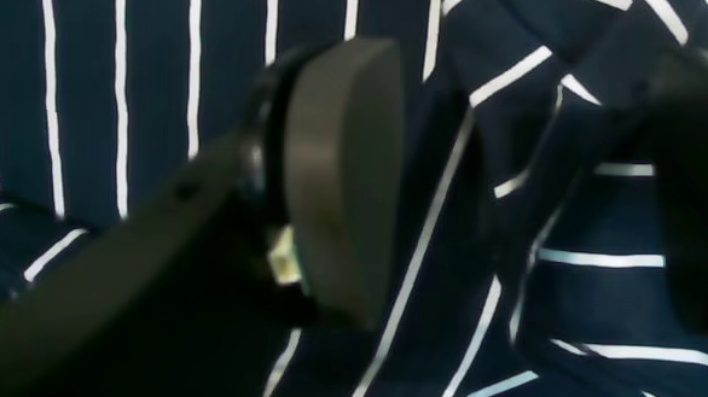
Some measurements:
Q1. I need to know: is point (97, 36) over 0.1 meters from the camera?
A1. Yes.

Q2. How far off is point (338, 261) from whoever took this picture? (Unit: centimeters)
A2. Maybe 9.5 centimeters.

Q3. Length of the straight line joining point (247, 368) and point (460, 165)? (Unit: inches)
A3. Close to 4.1 inches.

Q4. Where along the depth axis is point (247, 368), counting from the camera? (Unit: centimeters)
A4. Estimated at 9.3 centimeters.

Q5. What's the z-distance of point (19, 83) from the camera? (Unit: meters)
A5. Around 0.255 meters.

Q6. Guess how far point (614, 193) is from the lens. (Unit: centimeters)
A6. That's 14.3 centimeters.

